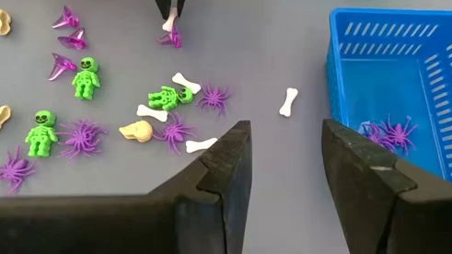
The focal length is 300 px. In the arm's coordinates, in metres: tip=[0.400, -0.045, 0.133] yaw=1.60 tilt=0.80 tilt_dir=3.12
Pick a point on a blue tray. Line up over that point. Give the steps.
Blue tray: at (424, 88)
Where the gripper would land: (261, 185)
Offset right in the image ≈ 0.144 m
Offset up in the image ≈ 0.082 m
Image right, in the arm's axes = (cos(yaw), sin(yaw)) = (cos(1.60), sin(1.60)) = (-0.029, 1.000)
Image up, in the arm's axes = (-sin(yaw), cos(yaw)) = (-1.000, -0.029)
Move = offset right × image right + offset up × image up = 0.144 × (-0.029, 1.000) + 0.082 × (-1.000, -0.029) = (-0.086, 0.142) m
Target = tip + move = (0.400, -0.045) + (-0.086, 0.142) = (0.314, 0.097) m
Distance to move = √((-0.086)² + 0.142²) = 0.166 m
Already lined up (within 0.02 m)? 0.166 ≥ 0.02, so no
